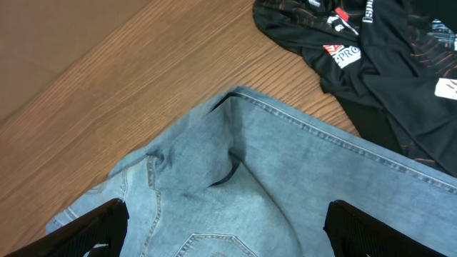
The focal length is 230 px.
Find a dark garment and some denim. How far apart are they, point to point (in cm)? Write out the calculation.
Dark garment: pixel (380, 60), depth ≈ 33.2 cm
Denim: pixel (227, 188), depth ≈ 37.7 cm
Difference in the image plane ≈ 29.5 cm
Depth difference = 37.7 - 33.2 = 4.5 cm
Distance = √(difference in the image plane² + depth difference²) = √(29.5² + 4.5²) = 29.8 cm
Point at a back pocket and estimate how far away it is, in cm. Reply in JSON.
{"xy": [205, 245], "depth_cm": 36.9}
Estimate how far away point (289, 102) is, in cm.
38.3
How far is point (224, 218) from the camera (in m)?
0.370
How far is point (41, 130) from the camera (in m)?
0.496
